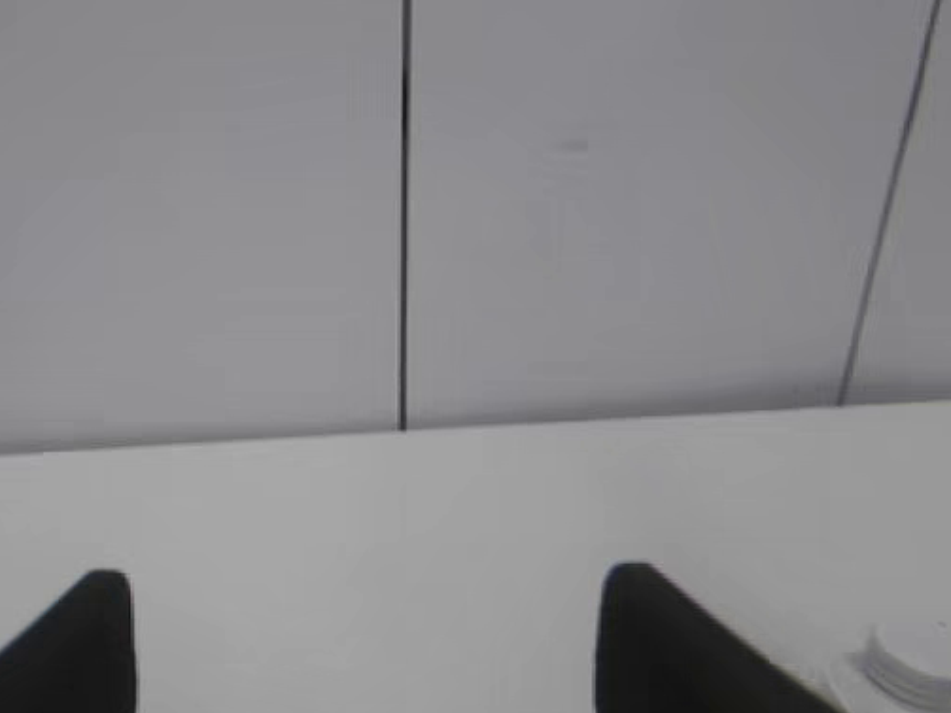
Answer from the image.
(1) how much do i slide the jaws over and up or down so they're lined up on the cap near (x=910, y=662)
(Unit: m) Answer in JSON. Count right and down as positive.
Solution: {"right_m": 0.219, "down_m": 0.172}
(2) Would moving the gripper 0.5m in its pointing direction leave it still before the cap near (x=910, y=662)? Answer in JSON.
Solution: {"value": false}
